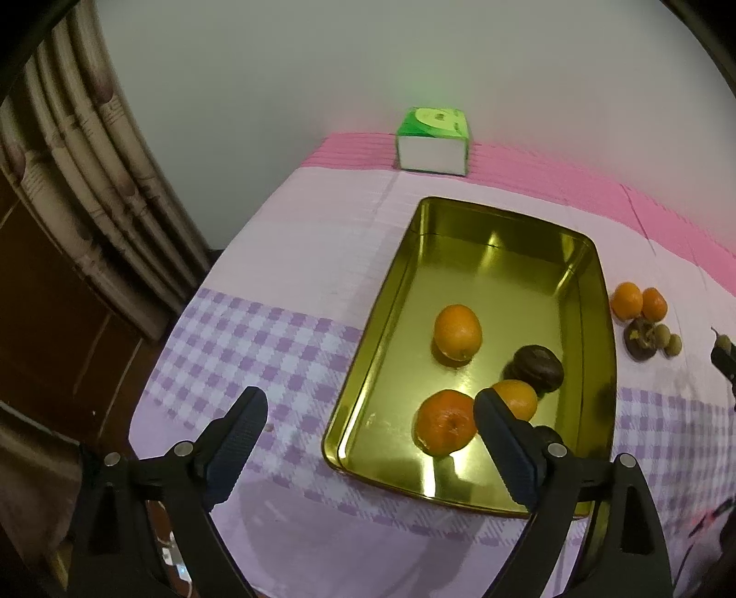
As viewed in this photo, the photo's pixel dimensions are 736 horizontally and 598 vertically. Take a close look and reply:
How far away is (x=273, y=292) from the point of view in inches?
10.27

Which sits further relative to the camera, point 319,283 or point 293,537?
point 319,283

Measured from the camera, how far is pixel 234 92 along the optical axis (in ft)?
1.357

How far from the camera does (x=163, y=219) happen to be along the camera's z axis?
75.4 cm

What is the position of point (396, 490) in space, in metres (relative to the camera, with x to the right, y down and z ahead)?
(0.014, 0.090, 0.121)

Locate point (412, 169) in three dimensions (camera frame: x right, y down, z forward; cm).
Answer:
(6.0, -19.6, 35.3)

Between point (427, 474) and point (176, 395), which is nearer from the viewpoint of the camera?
point (427, 474)

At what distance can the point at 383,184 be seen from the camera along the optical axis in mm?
344

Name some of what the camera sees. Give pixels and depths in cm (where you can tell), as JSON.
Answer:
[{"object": "gold tray", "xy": [594, 295], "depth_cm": 18.6}, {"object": "loose fruits", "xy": [641, 323]}, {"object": "green tissue box", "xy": [435, 140], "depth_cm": 30.9}]

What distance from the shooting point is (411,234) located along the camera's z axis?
0.768 feet

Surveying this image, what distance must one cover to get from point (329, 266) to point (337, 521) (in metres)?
0.220

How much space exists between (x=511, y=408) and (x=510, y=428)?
0.276 feet

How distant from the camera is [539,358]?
16.8 centimetres

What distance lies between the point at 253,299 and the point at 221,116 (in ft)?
1.756

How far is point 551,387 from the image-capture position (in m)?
0.160

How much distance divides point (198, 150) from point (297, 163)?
32.4cm

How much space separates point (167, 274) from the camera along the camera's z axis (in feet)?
2.698

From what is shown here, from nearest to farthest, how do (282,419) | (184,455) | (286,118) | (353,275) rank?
(184,455) → (282,419) → (353,275) → (286,118)
